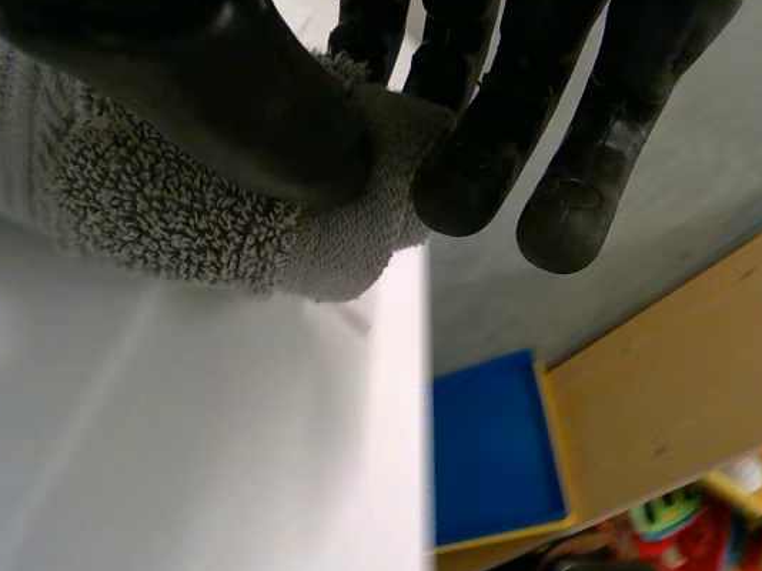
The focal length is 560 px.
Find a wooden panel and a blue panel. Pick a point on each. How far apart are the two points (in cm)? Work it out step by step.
Wooden panel: pixel (674, 381), depth ~ 81.2 cm
Blue panel: pixel (495, 453), depth ~ 91.2 cm
Difference across the image ~ 27.5 cm
Depth difference = 91.2 - 81.2 = 10.0 cm
Distance = sqrt(difference across the image**2 + depth difference**2) = sqrt(27.5**2 + 10.0**2) = 29.3 cm
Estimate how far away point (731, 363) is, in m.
0.761
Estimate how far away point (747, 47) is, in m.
0.657
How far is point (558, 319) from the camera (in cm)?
95.5
